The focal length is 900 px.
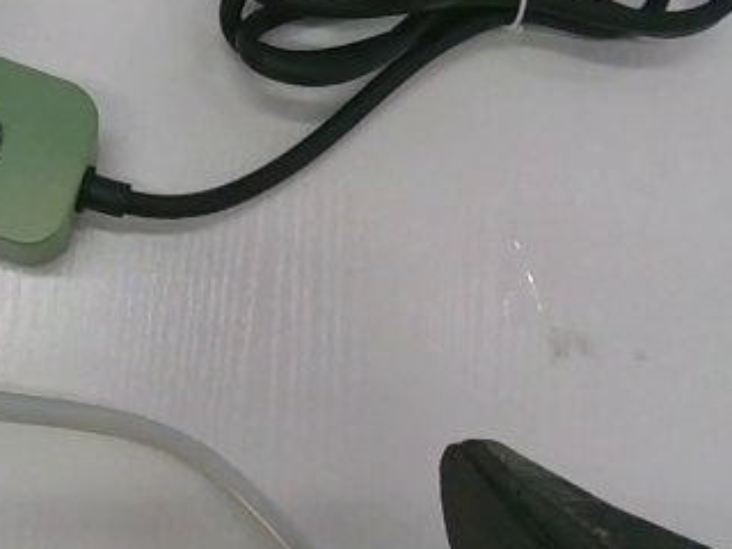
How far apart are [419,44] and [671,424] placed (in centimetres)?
14.4

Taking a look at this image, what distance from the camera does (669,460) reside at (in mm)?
300

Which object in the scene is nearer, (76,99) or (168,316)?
(76,99)

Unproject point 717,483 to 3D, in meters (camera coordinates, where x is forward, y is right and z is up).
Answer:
(0.304, 0.111, -0.068)

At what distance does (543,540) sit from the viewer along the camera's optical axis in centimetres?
10.8

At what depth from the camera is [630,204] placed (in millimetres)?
309

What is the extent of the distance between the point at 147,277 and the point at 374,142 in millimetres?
81

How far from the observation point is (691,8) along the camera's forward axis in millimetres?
301

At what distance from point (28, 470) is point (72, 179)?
0.08 meters

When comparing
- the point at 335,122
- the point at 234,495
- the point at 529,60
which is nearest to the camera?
the point at 234,495

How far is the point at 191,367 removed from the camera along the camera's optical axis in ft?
0.83

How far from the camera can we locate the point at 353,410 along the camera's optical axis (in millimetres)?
268

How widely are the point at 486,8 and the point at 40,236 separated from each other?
14.7cm

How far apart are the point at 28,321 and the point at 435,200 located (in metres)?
0.13

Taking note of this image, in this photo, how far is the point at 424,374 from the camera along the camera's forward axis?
10.89 inches

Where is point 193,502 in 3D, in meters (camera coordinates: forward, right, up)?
(0.248, -0.049, -0.065)

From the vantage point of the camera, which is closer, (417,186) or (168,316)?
(168,316)

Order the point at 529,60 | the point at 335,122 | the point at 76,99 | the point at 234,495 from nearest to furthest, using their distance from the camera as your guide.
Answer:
the point at 76,99, the point at 234,495, the point at 335,122, the point at 529,60

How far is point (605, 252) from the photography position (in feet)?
0.99

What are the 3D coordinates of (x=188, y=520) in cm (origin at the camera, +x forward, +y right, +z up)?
(24.7, -5.0, -7.0)

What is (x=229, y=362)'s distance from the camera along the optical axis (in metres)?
0.26

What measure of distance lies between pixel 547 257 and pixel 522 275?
1.1 centimetres

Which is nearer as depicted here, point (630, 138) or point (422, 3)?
point (422, 3)
